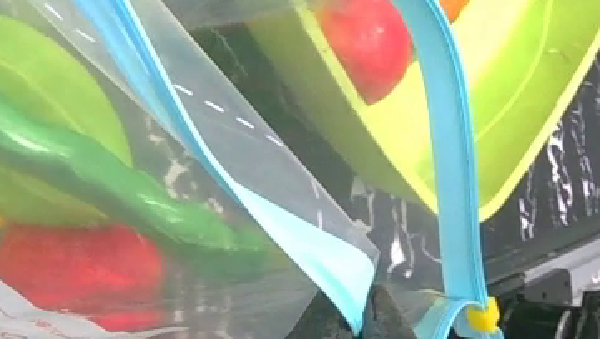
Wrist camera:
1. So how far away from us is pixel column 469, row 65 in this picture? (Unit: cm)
Around 56.2 centimetres.
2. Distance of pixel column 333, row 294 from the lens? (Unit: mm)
Around 117 millimetres.
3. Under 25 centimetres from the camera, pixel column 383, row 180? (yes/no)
No.
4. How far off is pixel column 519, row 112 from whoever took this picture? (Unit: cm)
Around 52.5 centimetres.
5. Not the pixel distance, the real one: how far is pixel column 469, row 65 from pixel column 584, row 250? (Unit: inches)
Around 9.9 inches.
